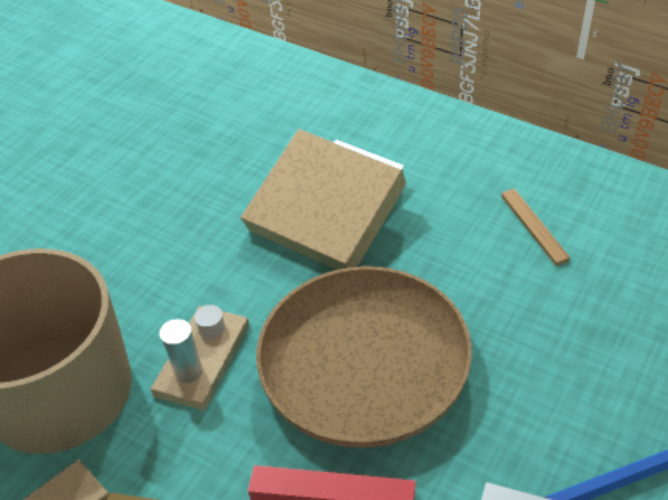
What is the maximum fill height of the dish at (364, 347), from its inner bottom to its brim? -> 0.019 metres
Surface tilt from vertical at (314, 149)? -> 72°
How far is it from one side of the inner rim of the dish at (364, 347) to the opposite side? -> 0.125 metres
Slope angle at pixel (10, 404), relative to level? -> 87°
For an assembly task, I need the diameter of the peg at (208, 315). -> 0.017 metres
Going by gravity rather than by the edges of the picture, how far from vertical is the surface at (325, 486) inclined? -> 90°
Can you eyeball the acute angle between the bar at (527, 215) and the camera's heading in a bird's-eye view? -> 19°
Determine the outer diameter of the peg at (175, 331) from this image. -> 0.017 metres
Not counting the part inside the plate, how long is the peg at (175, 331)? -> 0.041 metres
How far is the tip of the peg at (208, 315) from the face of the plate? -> 0.013 metres
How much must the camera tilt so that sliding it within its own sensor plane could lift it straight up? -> 47°
